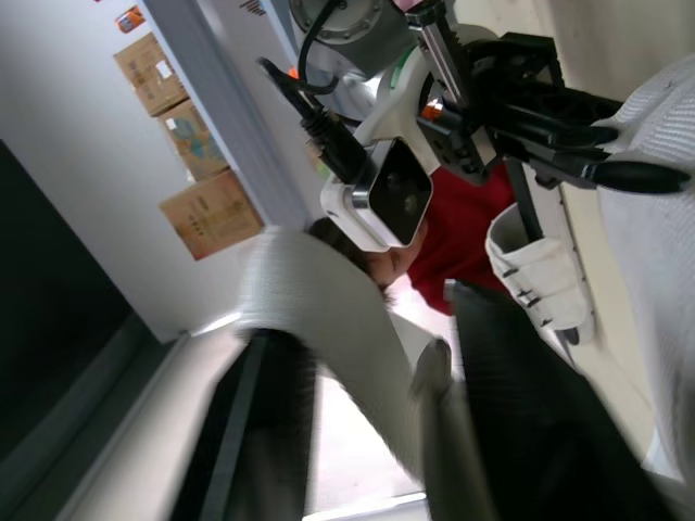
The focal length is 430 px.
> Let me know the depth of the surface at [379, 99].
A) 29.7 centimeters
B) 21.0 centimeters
B
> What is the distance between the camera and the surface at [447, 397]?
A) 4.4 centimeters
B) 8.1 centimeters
B
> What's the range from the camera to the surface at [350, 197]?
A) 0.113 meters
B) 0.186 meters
B
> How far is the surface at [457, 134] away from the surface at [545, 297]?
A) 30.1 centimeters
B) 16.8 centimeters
A
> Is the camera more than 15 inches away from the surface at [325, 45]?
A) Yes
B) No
B
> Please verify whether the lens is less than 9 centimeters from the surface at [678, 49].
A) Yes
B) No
B
